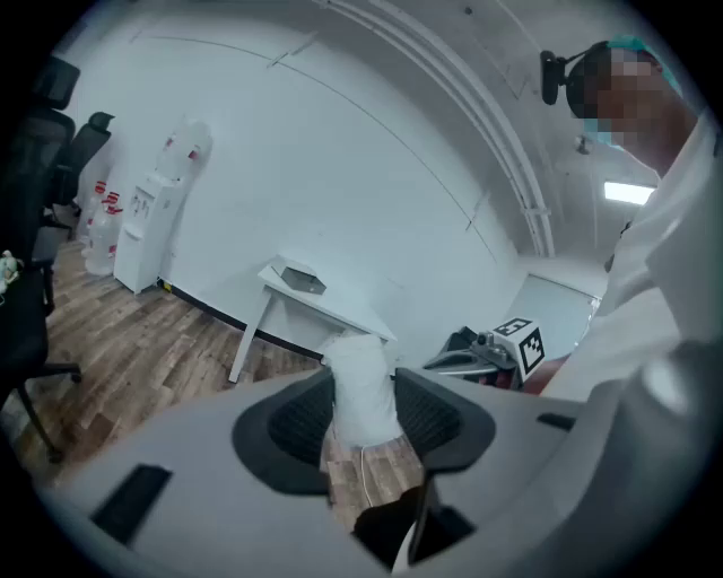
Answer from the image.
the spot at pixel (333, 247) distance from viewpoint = 126.2 centimeters
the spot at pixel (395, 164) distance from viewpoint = 116.8 centimeters
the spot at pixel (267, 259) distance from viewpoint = 113.1 centimeters
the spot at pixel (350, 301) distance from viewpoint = 122.0 centimeters
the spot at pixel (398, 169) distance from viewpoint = 118.8 centimeters
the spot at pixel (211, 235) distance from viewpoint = 93.6 centimeters
